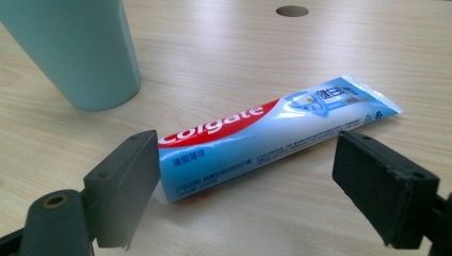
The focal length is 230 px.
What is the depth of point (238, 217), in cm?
13.3
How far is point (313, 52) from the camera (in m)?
0.26
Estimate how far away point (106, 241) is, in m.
0.07
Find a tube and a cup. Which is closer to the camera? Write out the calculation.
Tube: at (211, 153), depth ≈ 12.9 cm
Cup: at (70, 33), depth ≈ 15.5 cm
Depths: 12.9 < 15.5
Closer to the camera: tube
